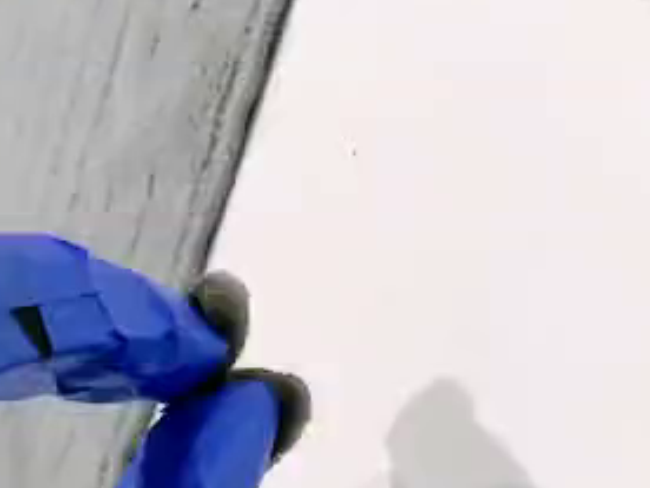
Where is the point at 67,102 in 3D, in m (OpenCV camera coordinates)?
(-0.073, -0.040, 0.305)

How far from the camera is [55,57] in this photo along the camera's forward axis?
32.0 centimetres

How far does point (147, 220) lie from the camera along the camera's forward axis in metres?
0.242

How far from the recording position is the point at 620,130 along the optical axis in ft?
0.413

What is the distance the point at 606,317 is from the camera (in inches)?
4.88

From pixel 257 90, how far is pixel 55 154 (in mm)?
119

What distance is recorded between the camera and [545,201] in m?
0.135

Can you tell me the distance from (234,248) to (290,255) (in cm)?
2.3

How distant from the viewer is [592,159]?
0.129 m

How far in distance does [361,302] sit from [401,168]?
22 mm

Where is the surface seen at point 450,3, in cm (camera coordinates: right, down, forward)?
(1.9, -3.5, 15.7)

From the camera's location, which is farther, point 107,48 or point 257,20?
point 107,48

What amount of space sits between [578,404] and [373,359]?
0.044 meters

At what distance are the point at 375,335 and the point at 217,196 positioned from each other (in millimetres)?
64

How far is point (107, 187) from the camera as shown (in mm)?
267

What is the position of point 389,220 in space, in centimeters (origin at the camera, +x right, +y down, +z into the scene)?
(1.0, -0.4, 16.5)

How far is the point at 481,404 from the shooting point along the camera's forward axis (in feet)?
0.462

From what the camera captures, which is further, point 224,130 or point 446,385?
point 224,130

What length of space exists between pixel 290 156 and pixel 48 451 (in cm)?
13.4

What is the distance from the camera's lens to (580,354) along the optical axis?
0.127 metres

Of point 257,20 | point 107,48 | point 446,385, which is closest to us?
point 446,385

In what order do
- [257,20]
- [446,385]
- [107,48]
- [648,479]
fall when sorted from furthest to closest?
1. [107,48]
2. [257,20]
3. [446,385]
4. [648,479]
